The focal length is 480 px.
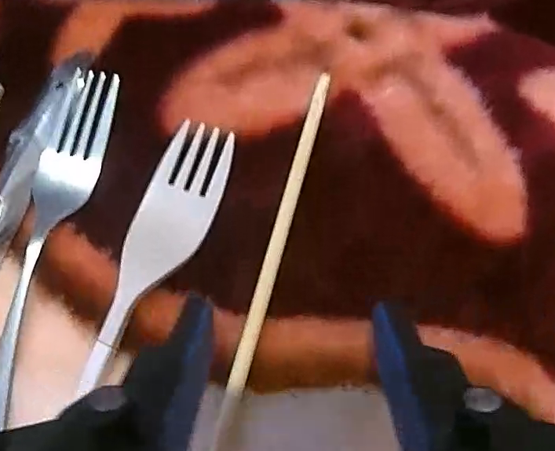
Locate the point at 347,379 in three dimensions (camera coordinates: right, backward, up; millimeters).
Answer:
(20, -138, -46)

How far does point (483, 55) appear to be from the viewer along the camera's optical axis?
0.566 ft

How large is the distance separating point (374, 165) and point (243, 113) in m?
0.051

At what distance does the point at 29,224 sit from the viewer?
160 mm

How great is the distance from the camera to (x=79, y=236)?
6.20 inches

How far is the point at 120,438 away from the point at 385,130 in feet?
0.438

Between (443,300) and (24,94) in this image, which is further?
(24,94)

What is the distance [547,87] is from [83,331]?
7.70 inches

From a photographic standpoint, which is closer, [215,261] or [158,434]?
[158,434]

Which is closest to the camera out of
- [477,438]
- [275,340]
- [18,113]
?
[477,438]

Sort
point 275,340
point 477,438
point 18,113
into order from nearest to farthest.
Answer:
1. point 477,438
2. point 275,340
3. point 18,113

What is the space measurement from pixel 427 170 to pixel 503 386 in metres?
0.077

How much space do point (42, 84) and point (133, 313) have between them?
109 millimetres

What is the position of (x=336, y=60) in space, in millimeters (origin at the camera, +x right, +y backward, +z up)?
(23, -178, 63)

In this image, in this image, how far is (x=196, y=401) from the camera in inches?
3.78

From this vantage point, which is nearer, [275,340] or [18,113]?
[275,340]

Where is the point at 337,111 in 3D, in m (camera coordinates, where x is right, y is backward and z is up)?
(0.022, -0.170, 0.041)

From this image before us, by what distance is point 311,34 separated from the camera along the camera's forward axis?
18.3 centimetres

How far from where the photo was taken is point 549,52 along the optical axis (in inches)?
6.85

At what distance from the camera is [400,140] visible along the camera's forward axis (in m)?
0.165

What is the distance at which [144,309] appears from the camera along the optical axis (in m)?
0.147

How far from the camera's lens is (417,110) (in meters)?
0.168
